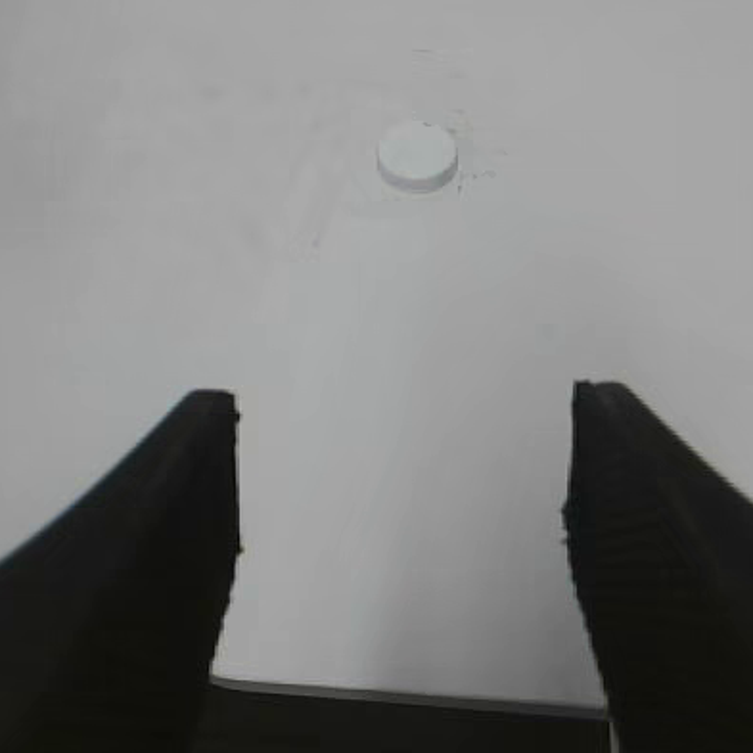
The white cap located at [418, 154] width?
around 3.8 cm
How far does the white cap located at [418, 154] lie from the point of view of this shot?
around 45.0 cm
